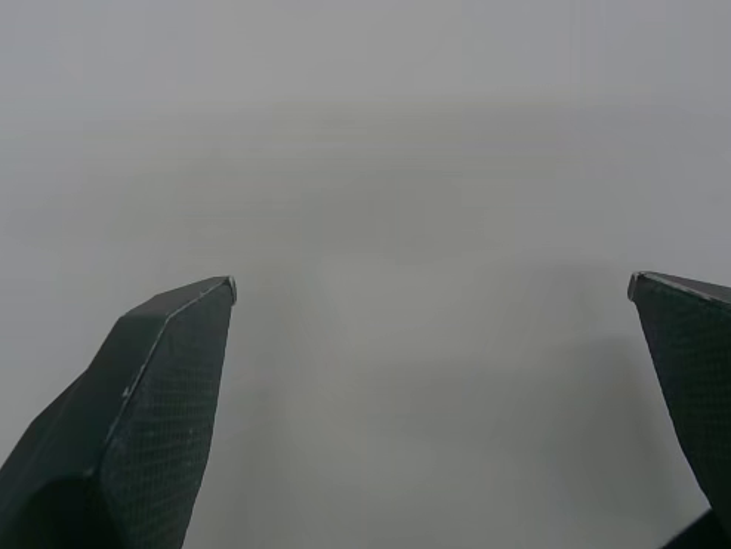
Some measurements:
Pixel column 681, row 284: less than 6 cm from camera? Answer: no
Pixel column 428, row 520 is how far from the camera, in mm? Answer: 97 mm
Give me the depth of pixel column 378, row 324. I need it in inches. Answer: 4.5 in
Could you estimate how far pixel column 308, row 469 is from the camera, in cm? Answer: 10.4 cm
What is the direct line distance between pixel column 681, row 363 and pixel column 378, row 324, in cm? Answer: 5.3 cm
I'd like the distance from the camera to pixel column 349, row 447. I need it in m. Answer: 0.105 m
